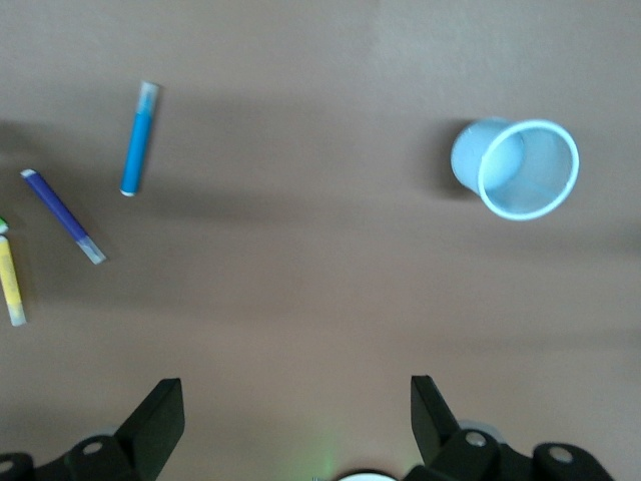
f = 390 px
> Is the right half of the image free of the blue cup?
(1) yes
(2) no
(2) no
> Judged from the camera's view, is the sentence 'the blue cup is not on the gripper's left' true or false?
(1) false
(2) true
(2) true
